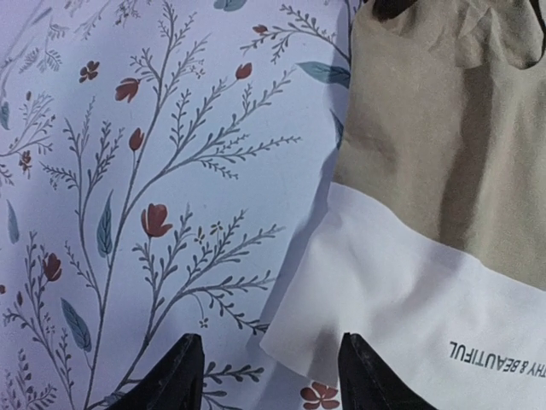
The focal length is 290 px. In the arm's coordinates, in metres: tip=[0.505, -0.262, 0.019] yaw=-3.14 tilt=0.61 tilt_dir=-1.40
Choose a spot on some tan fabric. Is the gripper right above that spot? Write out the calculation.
Tan fabric: pixel (444, 144)
Spot straight below the gripper: (276, 335)
Offset right in the picture ≈ 0.076 m
Offset up in the picture ≈ 0.079 m
Picture right, in the arm's axes = (cos(yaw), sin(yaw)) = (cos(-3.14), sin(-3.14)) = (-1.000, -0.002)
Picture up, in the arm's axes = (-sin(yaw), cos(yaw)) = (0.002, -1.000)
Move = offset right × picture right + offset up × picture up = 0.076 × (-1.000, -0.002) + 0.079 × (0.002, -1.000) = (-0.076, -0.079) m
New position = tip + move = (0.505, -0.262) + (-0.076, -0.079) = (0.429, -0.341) m
Distance to move = √((-0.076)² + (-0.079)²) = 0.110 m
Lined up (within 0.02 m)? 0.110 ≥ 0.02, so no
